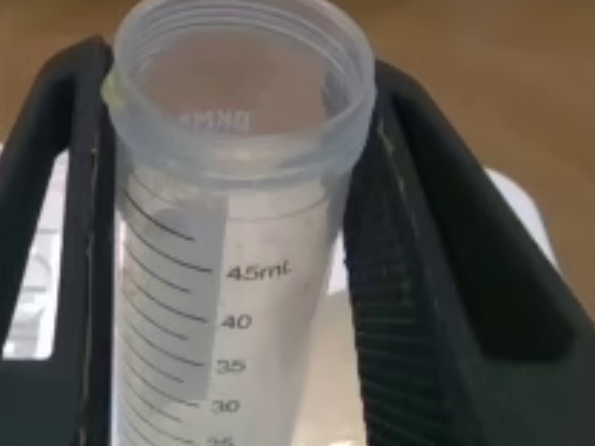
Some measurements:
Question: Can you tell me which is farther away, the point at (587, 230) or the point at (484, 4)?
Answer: point at (484, 4)

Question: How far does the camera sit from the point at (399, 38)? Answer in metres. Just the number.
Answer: 1.6

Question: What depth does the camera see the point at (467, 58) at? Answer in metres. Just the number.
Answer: 1.6

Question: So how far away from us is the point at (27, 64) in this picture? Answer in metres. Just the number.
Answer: 1.4

